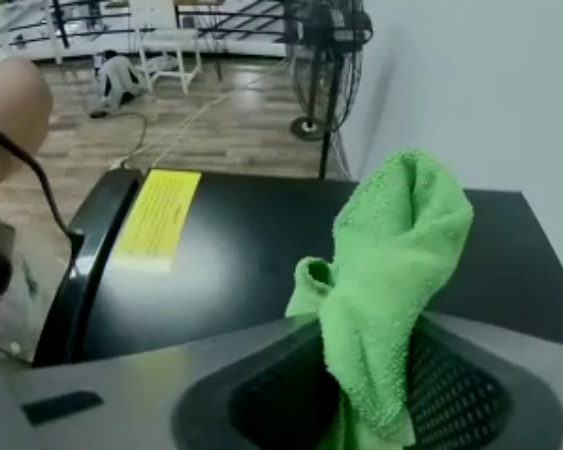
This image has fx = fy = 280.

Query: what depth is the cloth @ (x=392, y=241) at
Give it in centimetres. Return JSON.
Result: {"estimate_cm": 10.3}
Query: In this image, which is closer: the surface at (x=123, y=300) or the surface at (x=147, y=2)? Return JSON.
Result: {"estimate": "surface at (x=123, y=300)"}
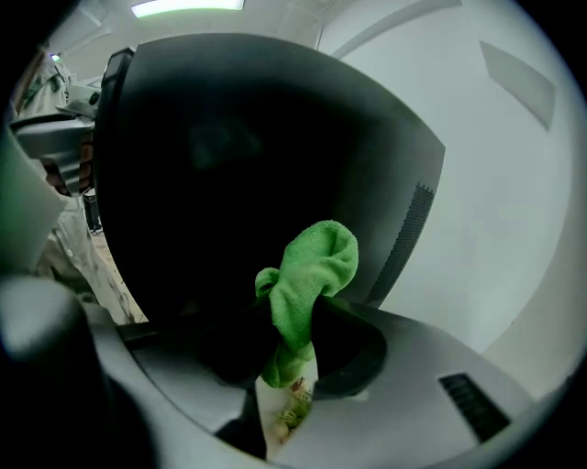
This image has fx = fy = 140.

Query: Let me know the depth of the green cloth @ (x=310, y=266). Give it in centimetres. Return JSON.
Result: {"estimate_cm": 9.8}
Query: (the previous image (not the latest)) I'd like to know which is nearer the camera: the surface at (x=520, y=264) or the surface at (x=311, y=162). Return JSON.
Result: {"estimate": "surface at (x=520, y=264)"}
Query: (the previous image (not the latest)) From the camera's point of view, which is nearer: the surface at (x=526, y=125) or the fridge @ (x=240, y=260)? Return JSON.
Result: {"estimate": "fridge @ (x=240, y=260)"}
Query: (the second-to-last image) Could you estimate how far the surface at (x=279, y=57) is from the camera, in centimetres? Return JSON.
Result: {"estimate_cm": 294.2}
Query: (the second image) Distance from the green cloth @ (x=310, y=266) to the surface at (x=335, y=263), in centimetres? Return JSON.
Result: {"estimate_cm": 1.9}
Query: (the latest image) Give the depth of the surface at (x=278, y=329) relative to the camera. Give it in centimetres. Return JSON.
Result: {"estimate_cm": 8.6}
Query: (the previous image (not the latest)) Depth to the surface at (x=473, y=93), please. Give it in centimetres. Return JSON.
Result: {"estimate_cm": 53.5}
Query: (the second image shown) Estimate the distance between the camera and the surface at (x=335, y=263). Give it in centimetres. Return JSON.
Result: {"estimate_cm": 9.9}
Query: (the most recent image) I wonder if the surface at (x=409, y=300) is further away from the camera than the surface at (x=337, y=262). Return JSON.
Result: {"estimate": true}
